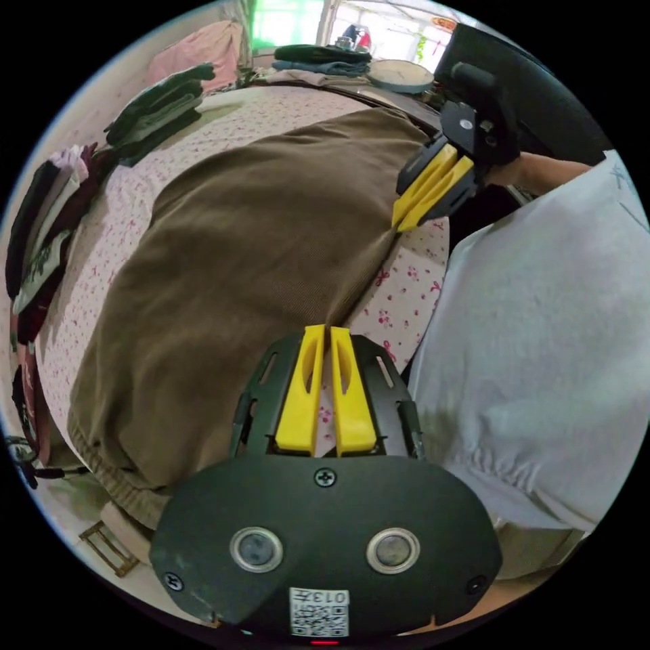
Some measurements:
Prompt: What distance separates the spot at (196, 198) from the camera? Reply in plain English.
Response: 6.6 inches.

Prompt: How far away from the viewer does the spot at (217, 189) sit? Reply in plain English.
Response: 6.8 inches, roughly.

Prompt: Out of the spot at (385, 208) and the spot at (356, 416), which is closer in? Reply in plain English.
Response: The spot at (356, 416) is closest.

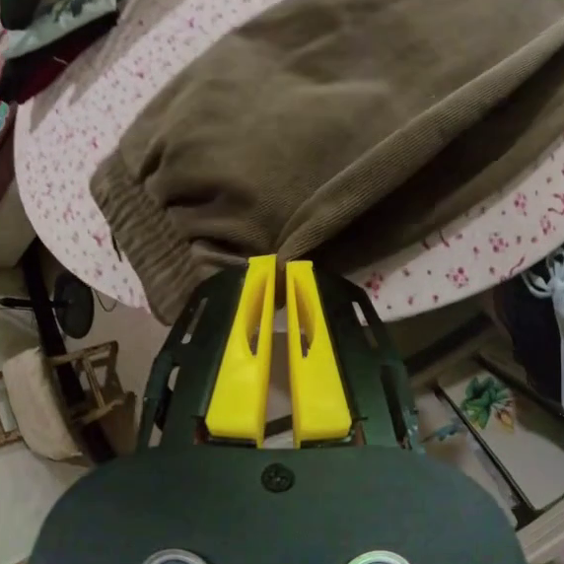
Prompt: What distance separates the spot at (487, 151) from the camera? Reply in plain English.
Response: 7.0 inches.

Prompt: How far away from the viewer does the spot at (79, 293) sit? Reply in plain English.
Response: 48.1 inches, roughly.

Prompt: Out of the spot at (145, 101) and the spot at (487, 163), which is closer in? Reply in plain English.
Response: The spot at (487, 163) is closest.

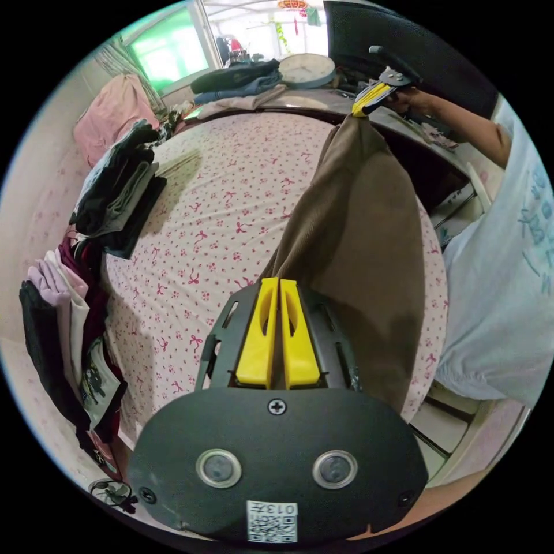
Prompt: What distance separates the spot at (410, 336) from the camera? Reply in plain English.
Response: 8.0 inches.

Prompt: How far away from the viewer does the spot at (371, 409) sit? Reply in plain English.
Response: 1.7 inches, roughly.

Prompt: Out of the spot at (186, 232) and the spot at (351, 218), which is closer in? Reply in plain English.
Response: The spot at (351, 218) is closest.

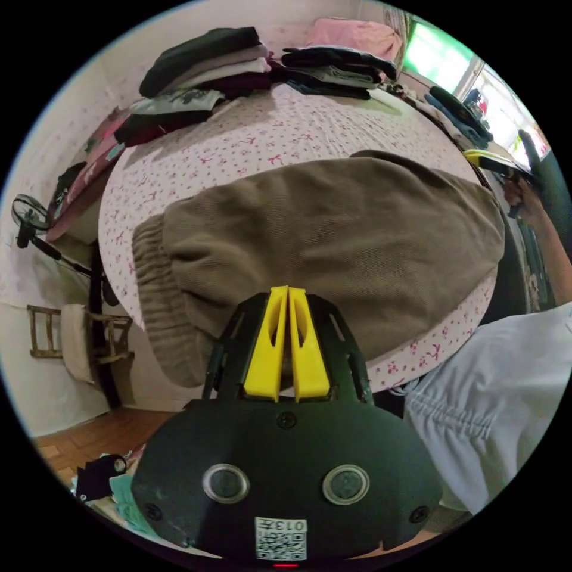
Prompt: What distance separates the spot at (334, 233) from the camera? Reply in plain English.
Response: 7.2 inches.

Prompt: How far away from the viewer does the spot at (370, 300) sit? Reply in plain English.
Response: 6.7 inches, roughly.

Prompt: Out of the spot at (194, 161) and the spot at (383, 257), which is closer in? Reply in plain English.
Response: The spot at (383, 257) is closest.

